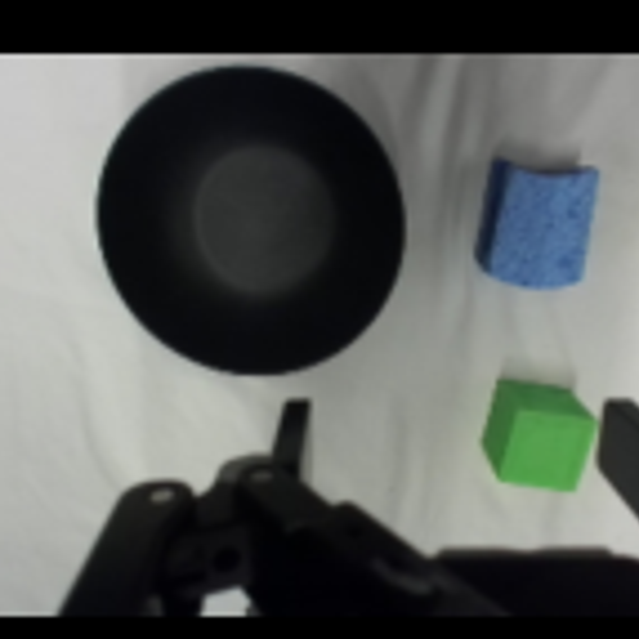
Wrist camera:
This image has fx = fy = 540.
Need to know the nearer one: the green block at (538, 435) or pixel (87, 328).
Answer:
The green block at (538, 435)
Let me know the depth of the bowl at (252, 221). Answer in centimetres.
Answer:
37.3 cm
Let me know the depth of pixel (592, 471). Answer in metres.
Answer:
0.407 m
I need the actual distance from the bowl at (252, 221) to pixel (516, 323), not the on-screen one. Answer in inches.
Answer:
7.8 in
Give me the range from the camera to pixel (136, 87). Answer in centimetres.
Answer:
35.9 cm
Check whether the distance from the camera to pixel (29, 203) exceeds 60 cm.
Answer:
No
